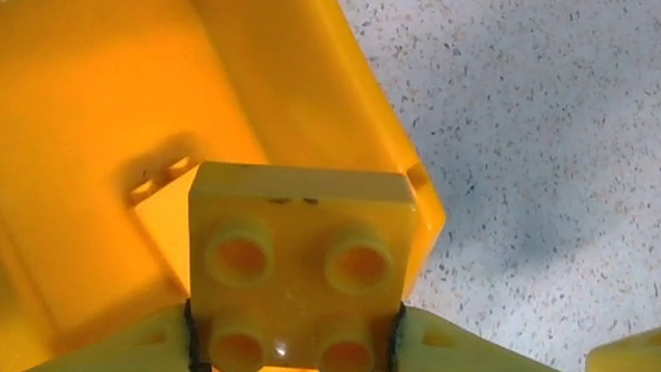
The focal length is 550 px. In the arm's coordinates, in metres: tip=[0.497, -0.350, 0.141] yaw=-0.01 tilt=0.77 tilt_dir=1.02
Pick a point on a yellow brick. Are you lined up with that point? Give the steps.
Yellow brick: at (301, 261)
Spot straight below the gripper: (293, 341)
Error right in the picture ≈ -0.006 m
Error up in the picture ≈ 0.014 m
Picture right, in the arm's axes = (cos(yaw), sin(yaw)) = (cos(-0.01), sin(-0.01)) = (1.000, -0.010)
Picture up, in the arm's axes = (-sin(yaw), cos(yaw)) = (0.010, 1.000)
Move = error right · picture right + error up · picture up = -0.006 · (1.000, -0.010) + 0.014 · (0.010, 1.000) = (-0.006, 0.014) m
New position = tip + move = (0.497, -0.350) + (-0.006, 0.014) = (0.491, -0.336) m
Length of the move = √((-0.006)² + 0.014²) = 0.015 m
Lined up (within 0.02 m)? 0.015 < 0.02, so yes
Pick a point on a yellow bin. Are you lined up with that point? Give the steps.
Yellow bin: at (258, 2)
Spot straight below the gripper: (293, 341)
Error right in the picture ≈ 0.020 m, ignoring height (the point only appears left of the landing spot because of the viewpoint)
Error up in the picture ≈ 0.090 m
Picture right, in the arm's axes = (cos(yaw), sin(yaw)) = (cos(-0.01), sin(-0.01)) = (1.000, -0.010)
Picture up, in the arm's axes = (-sin(yaw), cos(yaw)) = (0.010, 1.000)
Move = error right · picture right + error up · picture up = 0.020 · (1.000, -0.010) + 0.090 · (0.010, 1.000) = (0.021, 0.090) m
New position = tip + move = (0.497, -0.350) + (0.021, 0.090) = (0.518, -0.260) m
Length of the move = √(0.021² + 0.090²) = 0.092 m
Lined up (within 0.02 m)? 0.092 ≥ 0.02, so no
